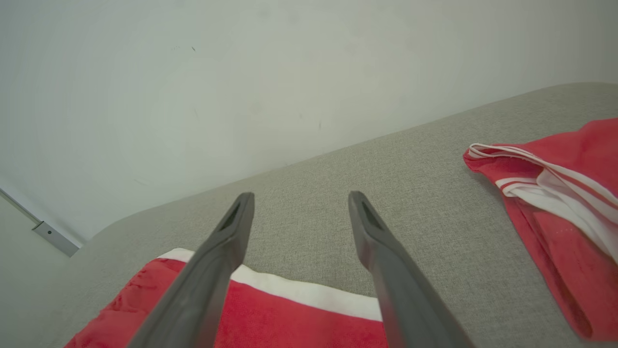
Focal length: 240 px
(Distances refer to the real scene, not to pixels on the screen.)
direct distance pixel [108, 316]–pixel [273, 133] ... 422mm
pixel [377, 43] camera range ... 426mm
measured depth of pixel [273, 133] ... 545mm
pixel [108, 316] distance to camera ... 192mm
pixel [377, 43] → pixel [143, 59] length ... 481mm
